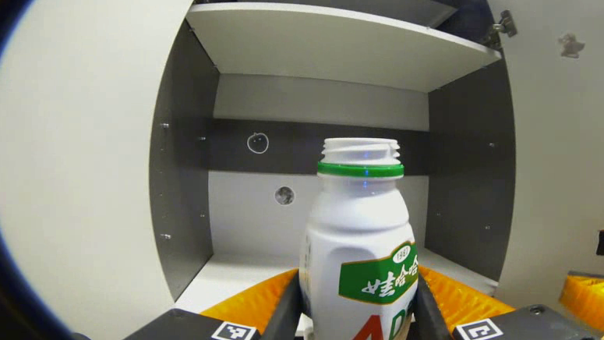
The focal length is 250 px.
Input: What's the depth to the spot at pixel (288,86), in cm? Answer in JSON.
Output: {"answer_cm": 51.0}
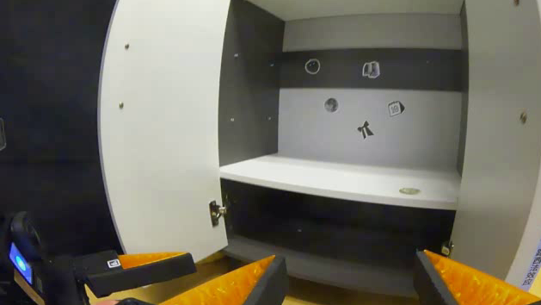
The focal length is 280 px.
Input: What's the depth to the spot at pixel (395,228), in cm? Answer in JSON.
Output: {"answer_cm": 64.6}
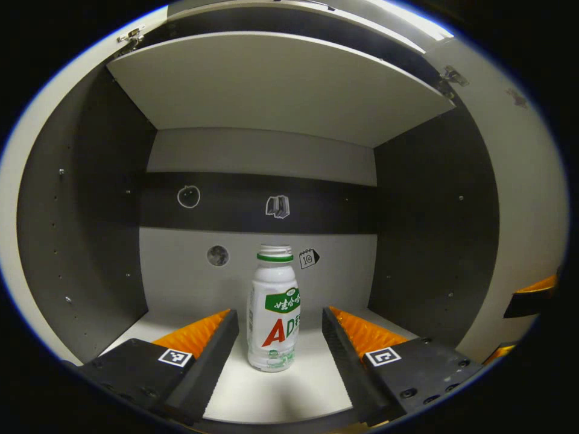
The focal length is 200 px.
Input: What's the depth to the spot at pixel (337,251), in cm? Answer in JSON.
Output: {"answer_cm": 37.6}
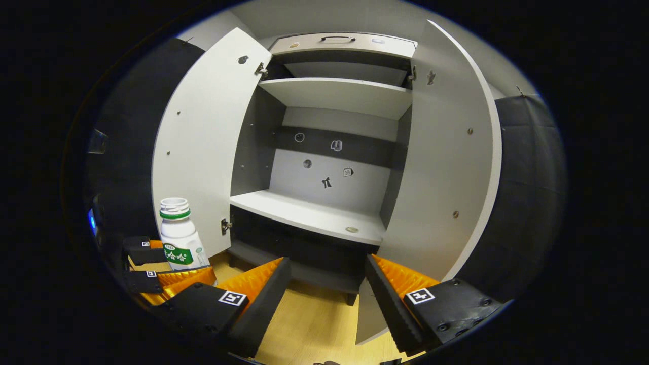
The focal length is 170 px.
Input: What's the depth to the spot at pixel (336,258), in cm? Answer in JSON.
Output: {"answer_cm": 57.5}
